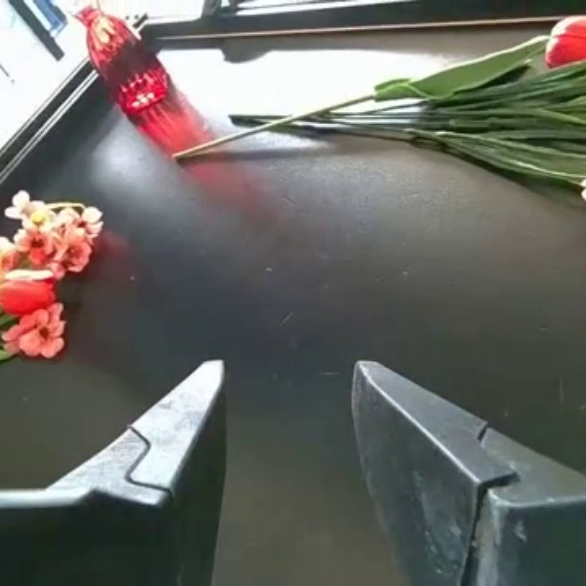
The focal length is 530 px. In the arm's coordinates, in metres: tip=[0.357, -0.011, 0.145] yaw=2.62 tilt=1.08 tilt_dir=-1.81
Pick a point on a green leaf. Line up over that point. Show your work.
Green leaf: pixel (477, 72)
Going straight down, the gripper lands at: (448, 537)
Offset right in the picture ≈ 0.077 m
Offset up in the picture ≈ 0.260 m
Picture right, in the arm's axes = (cos(yaw), sin(yaw)) = (cos(2.62), sin(2.62)) = (-0.867, 0.498)
Picture up, in the arm's axes = (-sin(yaw), cos(yaw)) = (-0.498, -0.867)
Move = offset right · picture right + offset up · picture up = 0.077 · (-0.867, 0.498) + 0.260 · (-0.498, -0.867) = (-0.196, -0.187) m
New position = tip + move = (0.357, -0.011) + (-0.196, -0.187) = (0.161, -0.198) m
Length of the move = √((-0.196)² + (-0.187)²) = 0.271 m
Already lined up (within 0.02 m)? 0.271 ≥ 0.02, so no
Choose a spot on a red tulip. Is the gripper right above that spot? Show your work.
Red tulip: pixel (21, 295)
Going straight down, the gripper lands at: (448, 537)
Offset right in the picture ≈ -0.273 m
Offset up in the picture ≈ 0.192 m
Picture right, in the arm's axes = (cos(yaw), sin(yaw)) = (cos(2.62), sin(2.62)) = (-0.867, 0.498)
Picture up, in the arm's axes = (-sin(yaw), cos(yaw)) = (-0.498, -0.867)
Move = offset right · picture right + offset up · picture up = -0.273 · (-0.867, 0.498) + 0.192 · (-0.498, -0.867) = (0.141, -0.302) m
New position = tip + move = (0.357, -0.011) + (0.141, -0.302) = (0.498, -0.313) m
Length of the move = √(0.141² + (-0.302)²) = 0.333 m
Lined up (within 0.02 m)? 0.333 ≥ 0.02, so no
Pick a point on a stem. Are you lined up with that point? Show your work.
Stem: pixel (199, 148)
Going straight down, the gripper lands at: (448, 537)
Offset right in the picture ≈ -0.140 m
Offset up in the picture ≈ 0.326 m
Picture right, in the arm's axes = (cos(yaw), sin(yaw)) = (cos(2.62), sin(2.62)) = (-0.867, 0.498)
Picture up, in the arm's axes = (-sin(yaw), cos(yaw)) = (-0.498, -0.867)
Move = offset right · picture right + offset up · picture up = -0.140 · (-0.867, 0.498) + 0.326 · (-0.498, -0.867) = (-0.041, -0.352) m
New position = tip + move = (0.357, -0.011) + (-0.041, -0.352) = (0.316, -0.363) m
Length of the move = √((-0.041)² + (-0.352)²) = 0.354 m
Lined up (within 0.02 m)? 0.354 ≥ 0.02, so no
